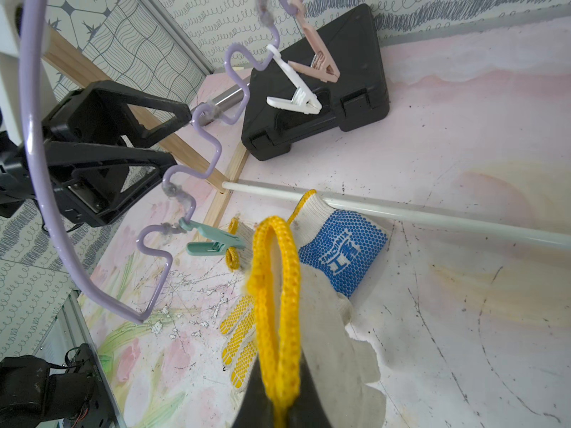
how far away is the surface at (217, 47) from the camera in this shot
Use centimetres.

66 centimetres.

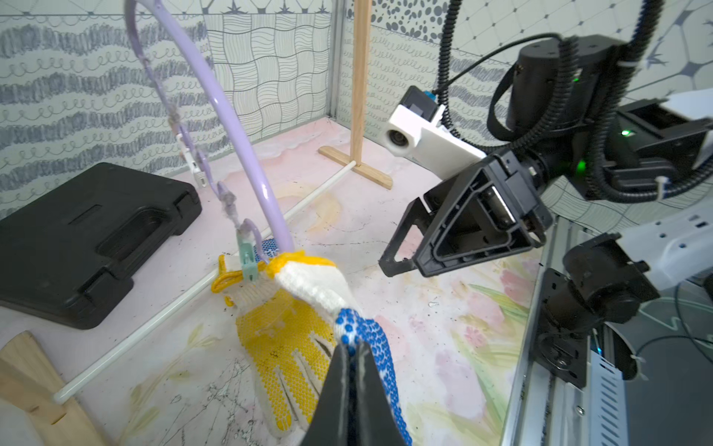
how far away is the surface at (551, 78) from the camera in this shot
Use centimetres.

19 centimetres.

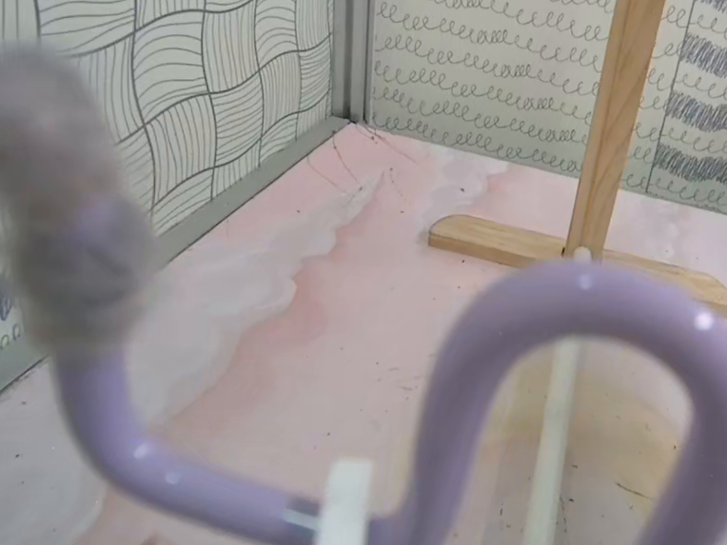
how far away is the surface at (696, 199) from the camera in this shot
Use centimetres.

63 centimetres.

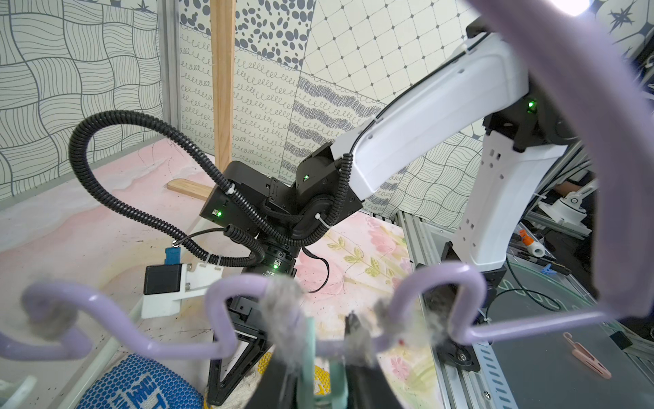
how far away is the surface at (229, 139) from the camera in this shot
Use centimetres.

40 centimetres.

